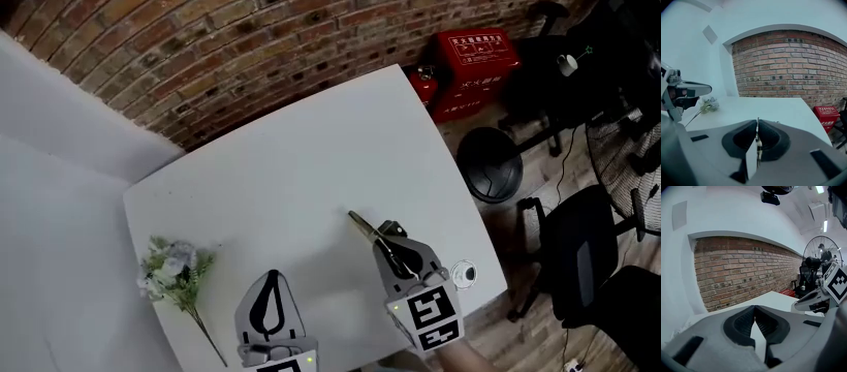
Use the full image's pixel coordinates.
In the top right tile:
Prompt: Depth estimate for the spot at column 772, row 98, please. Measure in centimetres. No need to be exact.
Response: 42 centimetres

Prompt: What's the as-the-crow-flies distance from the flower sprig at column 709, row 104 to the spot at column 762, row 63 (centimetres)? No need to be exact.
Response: 62 centimetres

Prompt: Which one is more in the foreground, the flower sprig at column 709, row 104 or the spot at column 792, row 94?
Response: the flower sprig at column 709, row 104

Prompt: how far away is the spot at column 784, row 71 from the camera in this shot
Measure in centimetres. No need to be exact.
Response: 51 centimetres

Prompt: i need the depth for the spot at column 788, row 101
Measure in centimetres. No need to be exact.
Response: 34 centimetres

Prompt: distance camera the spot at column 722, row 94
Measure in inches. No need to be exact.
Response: 23 inches

